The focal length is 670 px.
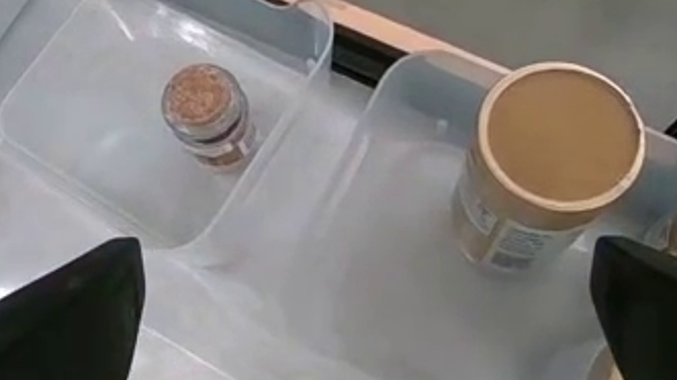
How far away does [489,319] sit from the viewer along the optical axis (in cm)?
33.5

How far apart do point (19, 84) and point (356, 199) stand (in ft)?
0.728

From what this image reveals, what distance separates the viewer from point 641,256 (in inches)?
3.87

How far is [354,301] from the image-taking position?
1.128 ft

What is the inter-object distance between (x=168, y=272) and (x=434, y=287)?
14.0 cm

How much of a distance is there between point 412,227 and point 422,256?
16mm

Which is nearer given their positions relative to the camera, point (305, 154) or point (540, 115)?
point (540, 115)

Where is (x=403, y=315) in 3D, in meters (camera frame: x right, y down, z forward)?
(0.033, 0.063, 0.340)

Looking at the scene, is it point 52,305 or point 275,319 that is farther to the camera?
point 275,319

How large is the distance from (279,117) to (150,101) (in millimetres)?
79

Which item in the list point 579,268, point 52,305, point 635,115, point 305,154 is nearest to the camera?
point 52,305

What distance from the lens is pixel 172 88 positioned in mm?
323

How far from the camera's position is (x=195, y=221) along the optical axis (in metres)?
0.364

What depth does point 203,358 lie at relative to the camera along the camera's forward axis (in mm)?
342

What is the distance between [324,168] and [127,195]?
0.112m

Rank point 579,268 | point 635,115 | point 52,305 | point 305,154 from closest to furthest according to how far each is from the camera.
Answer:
point 52,305, point 635,115, point 579,268, point 305,154

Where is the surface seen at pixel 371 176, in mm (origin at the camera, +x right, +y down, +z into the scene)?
(17, -8, 362)

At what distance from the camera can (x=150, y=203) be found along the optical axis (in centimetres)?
36.9

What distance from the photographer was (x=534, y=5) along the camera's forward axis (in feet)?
4.249

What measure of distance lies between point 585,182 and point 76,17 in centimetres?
32.3

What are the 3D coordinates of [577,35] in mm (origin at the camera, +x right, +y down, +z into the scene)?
(455, -295, 1268)

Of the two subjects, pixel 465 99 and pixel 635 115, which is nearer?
pixel 635 115

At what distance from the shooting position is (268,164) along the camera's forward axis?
0.365 m
